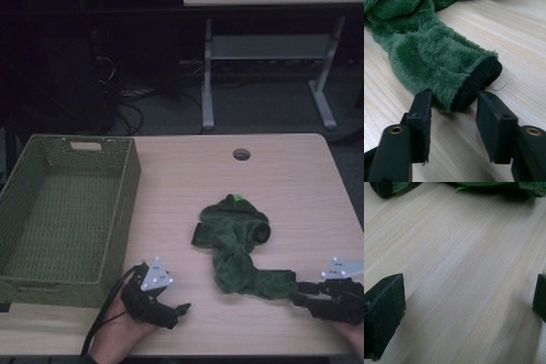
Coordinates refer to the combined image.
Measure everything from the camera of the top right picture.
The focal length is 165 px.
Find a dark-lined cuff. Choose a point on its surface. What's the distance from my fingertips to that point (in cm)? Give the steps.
Where the fingertips would meet: pixel (451, 100), depth ≈ 11.2 cm
Dark-lined cuff: pixel (480, 77), depth ≈ 9.7 cm
Forward = object depth − fingertip depth = 9.7 − 11.2 = -1.5 cm
Right of the fingertips ≈ 1.6 cm
Down from the fingertips ≈ -1.4 cm
Total distance = √(forward² + right² + down²) = √((-1.5)² + 1.6² + (-1.4)²) = 2.6 cm
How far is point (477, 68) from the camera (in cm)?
9.8
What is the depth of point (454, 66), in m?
0.11
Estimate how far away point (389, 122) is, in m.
0.12
